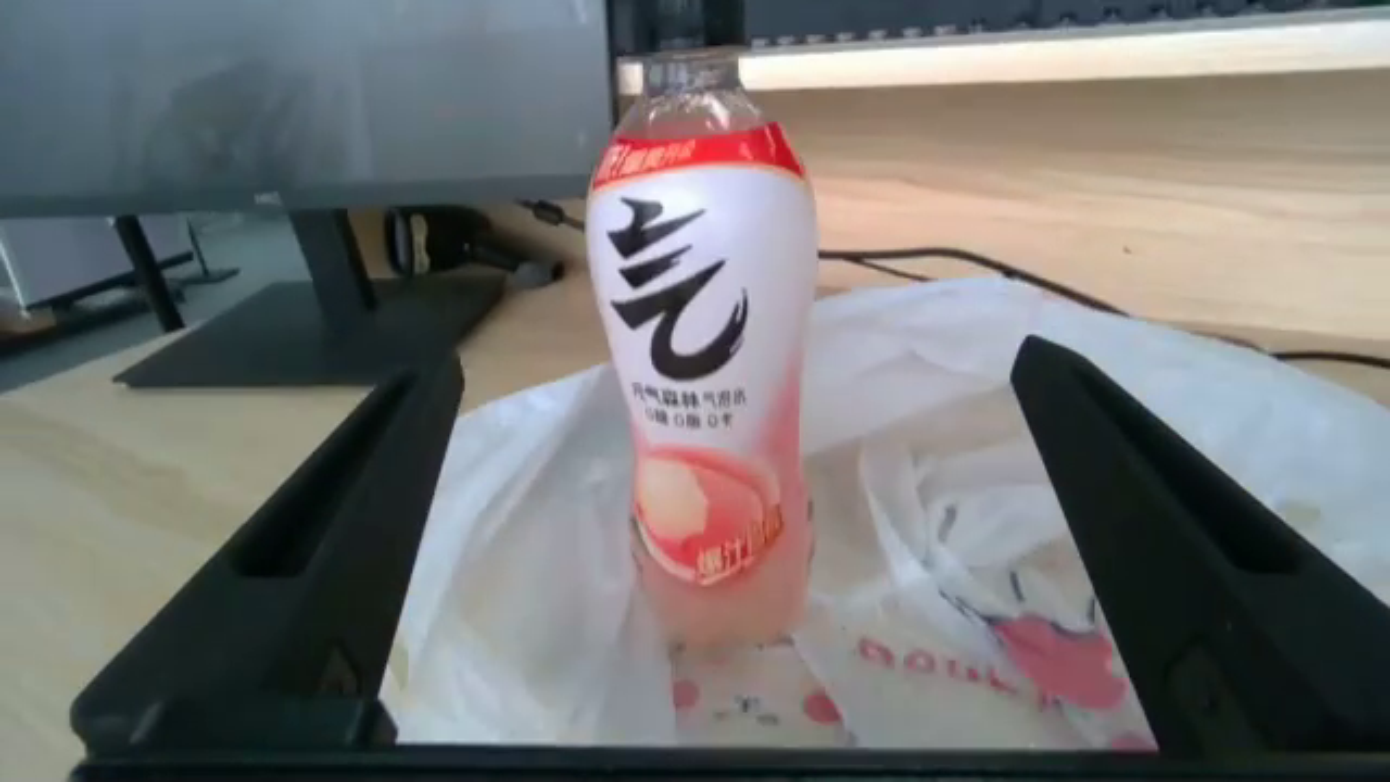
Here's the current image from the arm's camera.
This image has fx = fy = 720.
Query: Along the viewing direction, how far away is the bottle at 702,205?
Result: Its depth is about 17.9 centimetres.
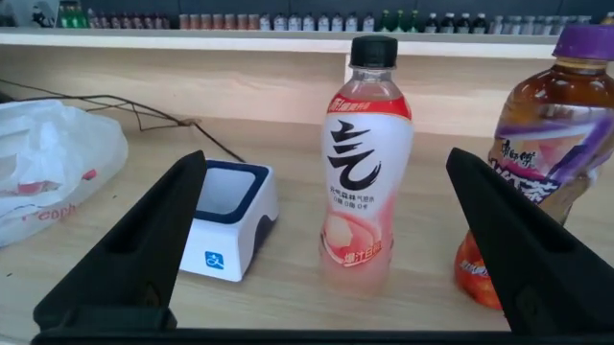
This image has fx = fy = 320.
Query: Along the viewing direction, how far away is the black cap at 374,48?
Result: Its depth is about 19.3 centimetres.
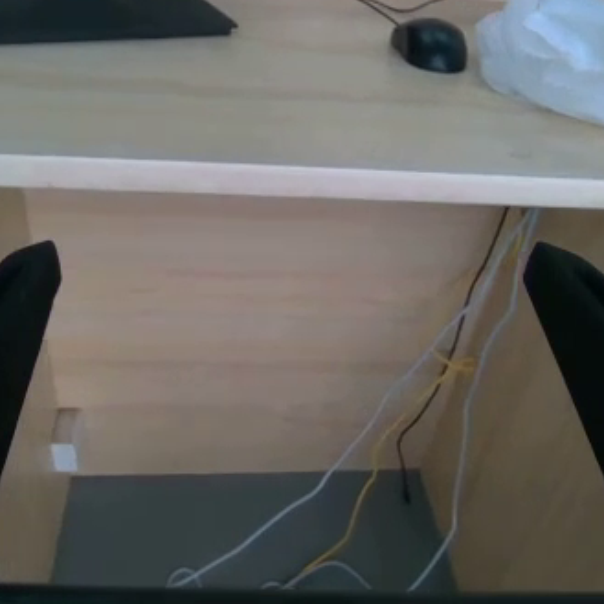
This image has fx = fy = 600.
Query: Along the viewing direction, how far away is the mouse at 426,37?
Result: Its depth is about 49.3 centimetres.
